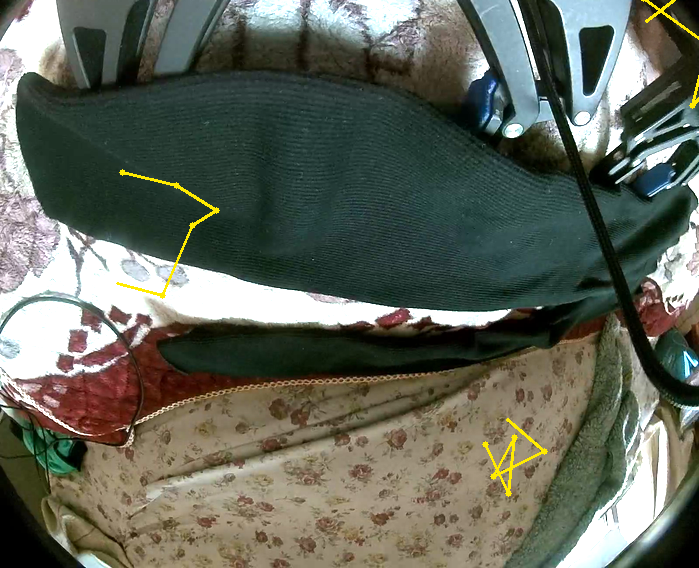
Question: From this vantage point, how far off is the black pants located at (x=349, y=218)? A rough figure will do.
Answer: 0.11 metres.

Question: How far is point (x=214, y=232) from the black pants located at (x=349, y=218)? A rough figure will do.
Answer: 0.06 metres.

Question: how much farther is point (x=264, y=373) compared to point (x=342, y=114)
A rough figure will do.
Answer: 0.16 metres.

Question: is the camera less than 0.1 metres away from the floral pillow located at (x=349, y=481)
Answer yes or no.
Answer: No.

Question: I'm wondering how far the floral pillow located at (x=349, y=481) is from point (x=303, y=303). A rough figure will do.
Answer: 0.25 metres.

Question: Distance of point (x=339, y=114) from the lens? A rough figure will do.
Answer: 0.07 metres.

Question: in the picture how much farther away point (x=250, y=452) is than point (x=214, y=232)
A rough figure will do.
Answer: 0.12 metres.

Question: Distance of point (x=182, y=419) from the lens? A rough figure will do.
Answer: 0.24 metres.

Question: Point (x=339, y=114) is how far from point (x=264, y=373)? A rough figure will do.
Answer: 0.23 metres.

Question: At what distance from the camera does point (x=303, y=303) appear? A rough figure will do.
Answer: 0.18 metres.

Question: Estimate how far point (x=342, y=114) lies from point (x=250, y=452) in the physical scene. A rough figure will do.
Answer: 0.34 metres.

